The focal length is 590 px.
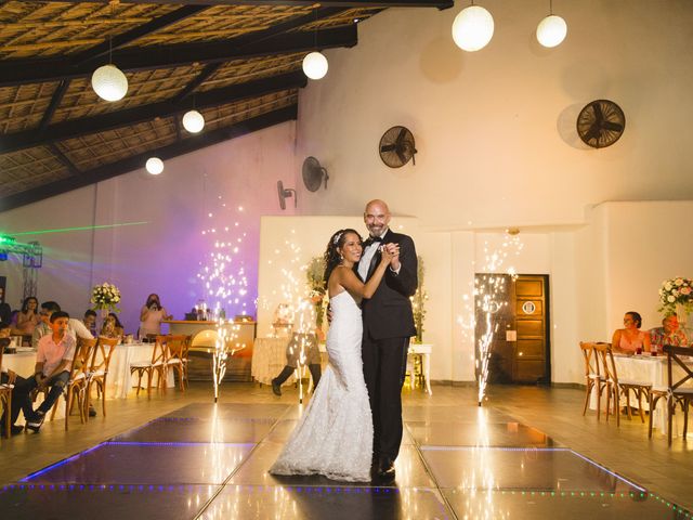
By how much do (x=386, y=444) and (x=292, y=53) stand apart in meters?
8.64

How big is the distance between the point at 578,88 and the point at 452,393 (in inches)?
207

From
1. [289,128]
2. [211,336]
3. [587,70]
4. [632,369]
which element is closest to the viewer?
[632,369]

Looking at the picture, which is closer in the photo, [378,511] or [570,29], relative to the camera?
[378,511]

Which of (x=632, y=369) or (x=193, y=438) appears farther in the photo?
(x=632, y=369)

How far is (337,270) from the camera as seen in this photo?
364 cm

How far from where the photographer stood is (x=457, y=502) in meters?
3.04

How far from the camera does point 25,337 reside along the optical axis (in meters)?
8.42

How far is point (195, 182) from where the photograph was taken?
44.5 feet

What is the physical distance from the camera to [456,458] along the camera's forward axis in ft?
13.3

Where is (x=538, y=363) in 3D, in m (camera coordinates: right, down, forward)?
(3.46, 1.86, 10.66)

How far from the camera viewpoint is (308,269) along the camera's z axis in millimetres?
10117

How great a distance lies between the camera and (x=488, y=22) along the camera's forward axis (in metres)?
5.88

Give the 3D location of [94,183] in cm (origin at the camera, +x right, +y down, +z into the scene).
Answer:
(-548, -166, 1291)

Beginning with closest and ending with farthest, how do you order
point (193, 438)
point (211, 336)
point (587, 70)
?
point (193, 438) < point (587, 70) < point (211, 336)

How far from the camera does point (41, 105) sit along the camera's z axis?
866cm

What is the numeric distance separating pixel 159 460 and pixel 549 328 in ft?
27.3

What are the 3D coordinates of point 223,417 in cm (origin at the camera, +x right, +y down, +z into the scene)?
(-121, 155, 585)

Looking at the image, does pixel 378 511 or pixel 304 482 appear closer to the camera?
pixel 378 511

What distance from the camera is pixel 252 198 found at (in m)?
13.9

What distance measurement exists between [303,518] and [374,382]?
110 cm

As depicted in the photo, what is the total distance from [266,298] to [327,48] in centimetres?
478

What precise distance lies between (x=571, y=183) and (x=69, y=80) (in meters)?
7.58
